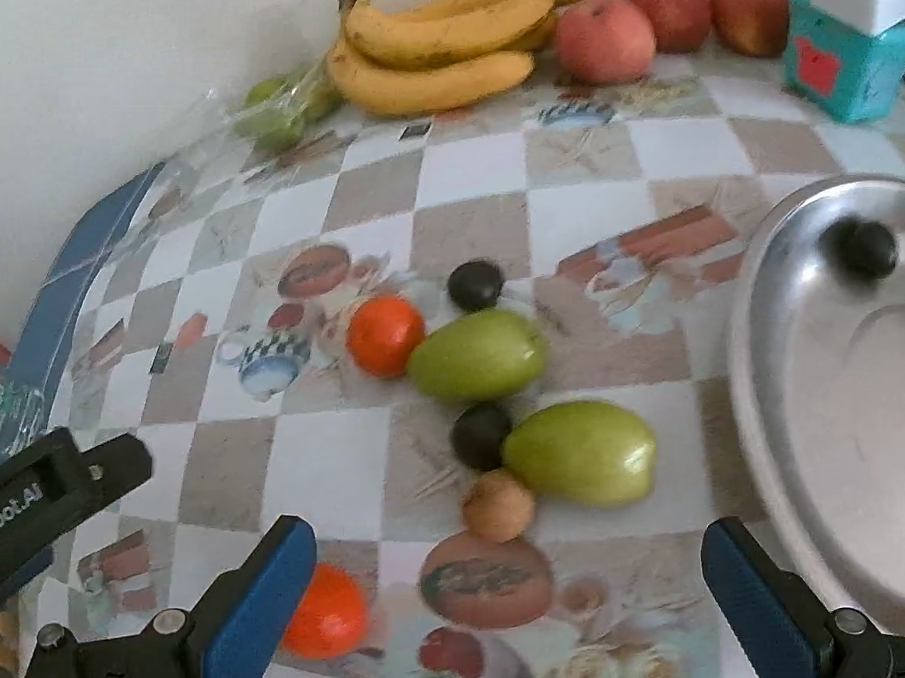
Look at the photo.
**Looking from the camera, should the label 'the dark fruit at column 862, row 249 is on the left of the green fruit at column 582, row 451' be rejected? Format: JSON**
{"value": "yes"}

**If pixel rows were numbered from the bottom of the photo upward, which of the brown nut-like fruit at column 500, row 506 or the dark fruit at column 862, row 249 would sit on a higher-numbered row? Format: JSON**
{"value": "the dark fruit"}

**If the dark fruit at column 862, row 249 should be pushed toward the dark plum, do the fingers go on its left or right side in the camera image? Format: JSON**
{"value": "right"}

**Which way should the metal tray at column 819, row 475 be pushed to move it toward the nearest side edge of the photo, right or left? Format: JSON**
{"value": "right"}

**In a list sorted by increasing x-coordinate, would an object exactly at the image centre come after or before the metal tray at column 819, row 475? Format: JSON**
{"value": "before"}

